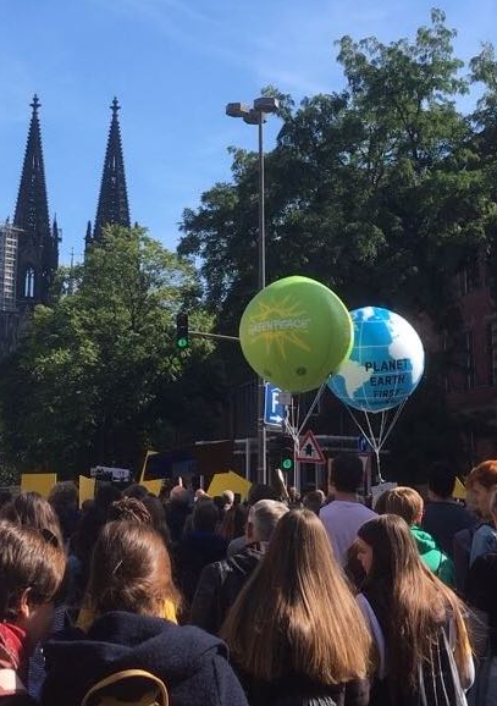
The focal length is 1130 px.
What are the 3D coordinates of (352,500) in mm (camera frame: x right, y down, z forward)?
(635, 899, 6953)

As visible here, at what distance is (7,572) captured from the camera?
3070mm

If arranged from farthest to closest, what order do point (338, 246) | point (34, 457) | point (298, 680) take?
point (34, 457) → point (338, 246) → point (298, 680)

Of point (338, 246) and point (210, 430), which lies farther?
point (210, 430)

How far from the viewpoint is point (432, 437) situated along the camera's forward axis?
3408 centimetres

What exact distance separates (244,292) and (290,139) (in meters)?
4.96

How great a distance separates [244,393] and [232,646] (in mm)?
61782

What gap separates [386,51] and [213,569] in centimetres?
3165

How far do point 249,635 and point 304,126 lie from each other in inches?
1269

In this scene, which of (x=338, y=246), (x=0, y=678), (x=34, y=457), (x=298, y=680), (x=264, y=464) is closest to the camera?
(x=0, y=678)

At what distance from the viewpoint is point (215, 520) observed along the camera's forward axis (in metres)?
8.02

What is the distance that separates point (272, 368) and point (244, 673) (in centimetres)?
923

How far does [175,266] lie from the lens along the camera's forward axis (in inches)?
2226

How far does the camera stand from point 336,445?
35.1 meters

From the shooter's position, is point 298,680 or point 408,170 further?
point 408,170

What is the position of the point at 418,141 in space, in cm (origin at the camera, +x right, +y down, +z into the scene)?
(528, -659, 3500)

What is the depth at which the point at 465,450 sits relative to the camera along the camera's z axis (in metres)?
37.2

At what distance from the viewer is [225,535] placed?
31.9 feet

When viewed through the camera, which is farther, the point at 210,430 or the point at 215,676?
the point at 210,430

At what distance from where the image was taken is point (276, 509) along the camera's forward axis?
226 inches

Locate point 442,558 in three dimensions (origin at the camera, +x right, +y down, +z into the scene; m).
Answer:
(1.06, 1.12, 6.19)

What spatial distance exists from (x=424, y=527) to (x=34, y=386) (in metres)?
49.2

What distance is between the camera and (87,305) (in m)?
54.7
